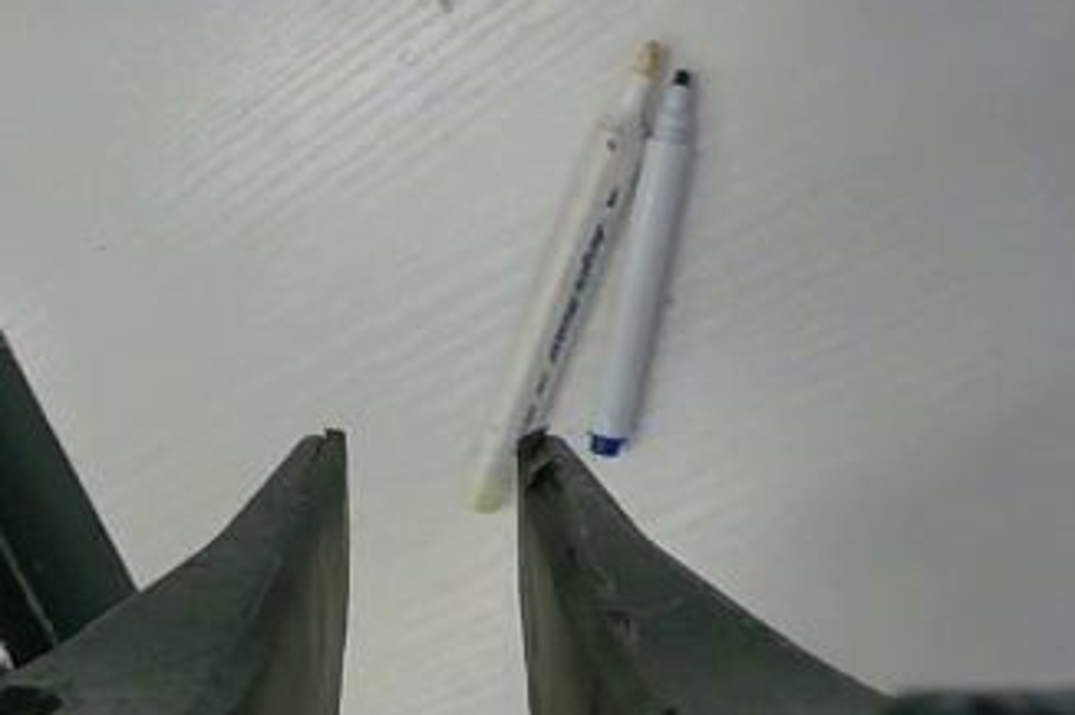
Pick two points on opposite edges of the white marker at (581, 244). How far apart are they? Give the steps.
Real span ≈ 11.2 cm
Opposite edges: (487, 509), (654, 44)
Apparent span = √((654 − 487)² + (509 − 44)²) = 494 px
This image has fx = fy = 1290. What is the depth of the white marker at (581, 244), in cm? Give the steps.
Distance = focal length × real span / apparent span = 1290 × 11.2 / 494 = 29.2 cm
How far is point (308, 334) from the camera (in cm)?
31.6
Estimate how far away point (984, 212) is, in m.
0.26
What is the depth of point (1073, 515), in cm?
26.4
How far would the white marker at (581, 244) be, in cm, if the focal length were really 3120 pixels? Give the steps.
Distance = focal length × real span / apparent span = 3120 × 11.2 / 494 = 70.7 cm
